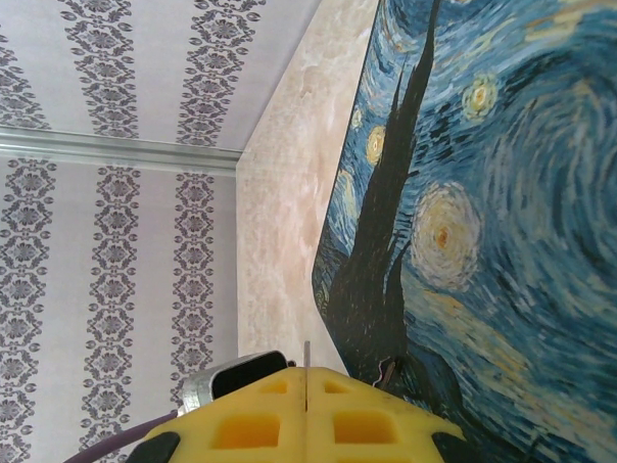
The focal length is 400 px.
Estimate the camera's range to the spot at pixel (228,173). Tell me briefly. Maybe 79.1 centimetres.
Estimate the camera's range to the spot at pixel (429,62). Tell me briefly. Maybe 9.6 centimetres.
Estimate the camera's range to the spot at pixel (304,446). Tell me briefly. Maybe 6.0 centimetres.
